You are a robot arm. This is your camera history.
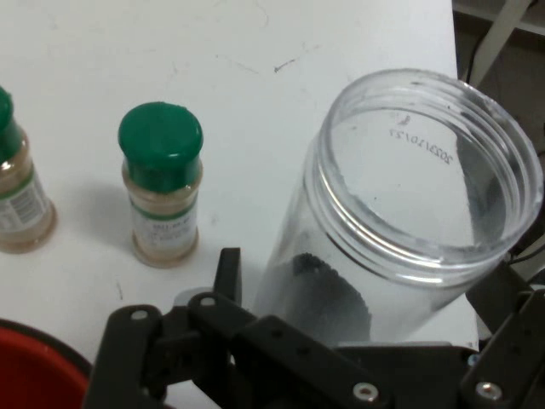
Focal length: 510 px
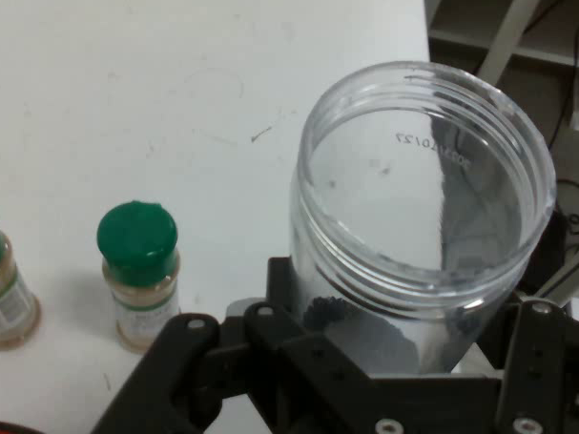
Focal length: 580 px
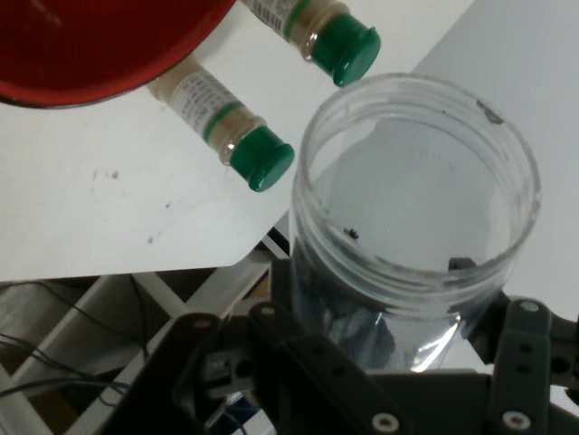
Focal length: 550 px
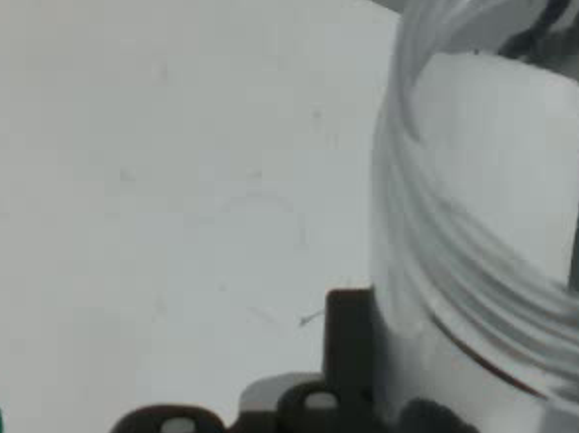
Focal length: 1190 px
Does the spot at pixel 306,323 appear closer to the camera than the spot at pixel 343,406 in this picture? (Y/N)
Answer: N
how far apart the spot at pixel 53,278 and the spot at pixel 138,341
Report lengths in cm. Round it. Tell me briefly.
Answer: The distance is about 5 centimeters.
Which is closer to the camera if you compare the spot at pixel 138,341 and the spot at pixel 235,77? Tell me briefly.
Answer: That's the spot at pixel 138,341.
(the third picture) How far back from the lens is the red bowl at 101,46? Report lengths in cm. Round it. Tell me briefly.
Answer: Maybe 24 centimeters.
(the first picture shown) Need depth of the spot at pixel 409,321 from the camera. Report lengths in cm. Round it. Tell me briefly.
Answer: The camera is 17 centimeters from the spot at pixel 409,321.
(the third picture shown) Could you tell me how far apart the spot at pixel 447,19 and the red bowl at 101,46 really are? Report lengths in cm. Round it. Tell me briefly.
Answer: Roughly 56 centimeters in a straight line.
